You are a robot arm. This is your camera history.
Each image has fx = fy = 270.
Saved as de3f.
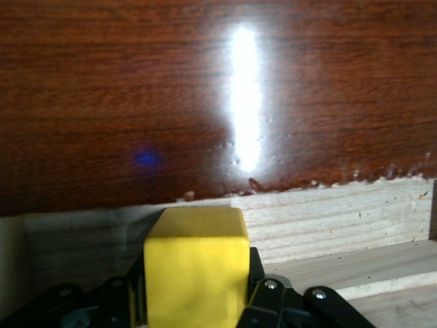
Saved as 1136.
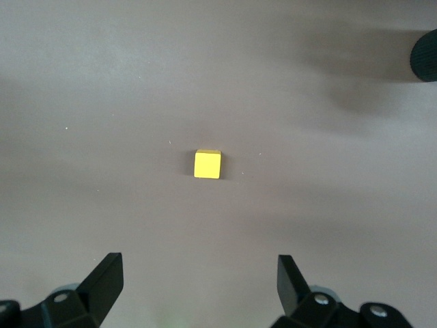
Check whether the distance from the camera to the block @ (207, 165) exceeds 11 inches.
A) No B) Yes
B
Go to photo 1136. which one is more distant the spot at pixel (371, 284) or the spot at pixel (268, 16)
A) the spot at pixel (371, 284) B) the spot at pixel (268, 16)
A
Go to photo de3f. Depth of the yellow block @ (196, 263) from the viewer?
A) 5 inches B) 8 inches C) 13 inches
A
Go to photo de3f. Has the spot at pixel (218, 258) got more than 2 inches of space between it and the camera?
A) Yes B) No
A
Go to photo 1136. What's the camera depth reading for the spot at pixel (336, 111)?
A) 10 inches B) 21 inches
B
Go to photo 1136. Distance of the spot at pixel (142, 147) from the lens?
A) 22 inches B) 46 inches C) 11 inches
A
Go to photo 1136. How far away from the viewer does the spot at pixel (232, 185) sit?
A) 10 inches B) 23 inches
B
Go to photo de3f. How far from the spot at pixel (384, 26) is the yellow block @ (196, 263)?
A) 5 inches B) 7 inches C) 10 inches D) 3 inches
A
